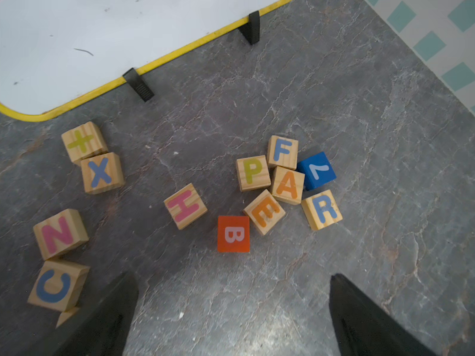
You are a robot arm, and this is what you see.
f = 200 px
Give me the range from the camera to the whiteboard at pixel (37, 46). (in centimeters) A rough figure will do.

Somewhere near 15 centimeters.

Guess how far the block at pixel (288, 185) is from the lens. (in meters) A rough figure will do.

Depth: 0.20 meters.

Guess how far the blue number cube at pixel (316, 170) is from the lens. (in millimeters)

Roughly 206 millimeters from the viewpoint.

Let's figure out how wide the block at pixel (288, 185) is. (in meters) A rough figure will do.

Somewhere near 0.03 meters.

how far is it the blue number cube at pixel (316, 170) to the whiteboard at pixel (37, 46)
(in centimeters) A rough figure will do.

The distance is about 26 centimeters.

